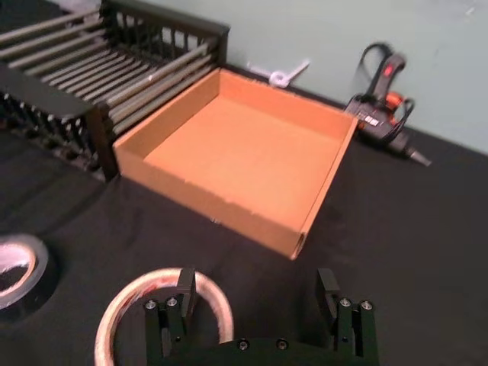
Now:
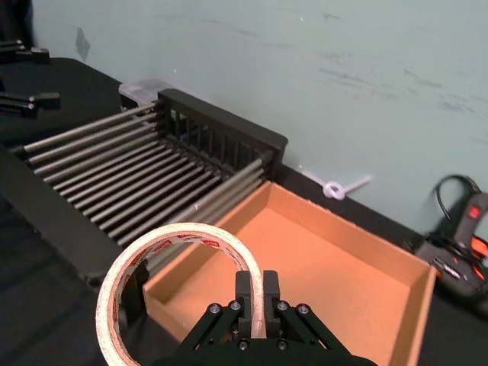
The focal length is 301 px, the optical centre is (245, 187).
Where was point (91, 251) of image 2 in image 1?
[61, 104]
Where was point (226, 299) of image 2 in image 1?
[188, 159]
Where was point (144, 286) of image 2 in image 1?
[114, 144]
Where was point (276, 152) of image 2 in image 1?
[220, 38]
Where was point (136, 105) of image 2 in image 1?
[80, 19]
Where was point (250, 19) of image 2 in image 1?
out of view
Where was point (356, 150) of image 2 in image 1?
[293, 36]
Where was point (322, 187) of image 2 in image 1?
[268, 78]
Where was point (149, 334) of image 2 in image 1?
[125, 186]
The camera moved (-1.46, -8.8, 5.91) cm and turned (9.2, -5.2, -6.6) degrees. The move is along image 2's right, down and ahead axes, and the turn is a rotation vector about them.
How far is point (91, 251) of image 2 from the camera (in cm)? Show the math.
Match in image 1: (61, 104)
Lens distortion: small
Corrected for the turn = (61, 104) rotated by (-9.2, 5.2, 6.6) degrees = (109, 140)
Parallax in y = 140 - 251 = -111 px
Pixels from centre = 140 - 187 = -47 px
Depth = (focal length × move down - pixels from centre × move ahead) / parallax = (301 × (-8.8) - (-47) × 5.91) / (-111) = (-2648.8 - (-277.77)) / (-111) = -2371.03 / (-111) = 21.4 cm
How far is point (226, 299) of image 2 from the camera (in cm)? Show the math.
Match in image 1: (188, 159)
Lens distortion: small
Corrected for the turn = (188, 159) rotated by (-9.2, 5.2, 6.6) degrees = (217, 203)
Parallax in y = 203 - 299 = -96 px
Pixels from centre = 203 - 187 = 16 px
Depth = (focal length × move down - pixels from centre × move ahead) / parallax = (301 × (-8.8) - 16 × 5.91) / (-96) = (-2648.8 - 94.56) / (-96) = -2743.36 / (-96) = 28.6 cm
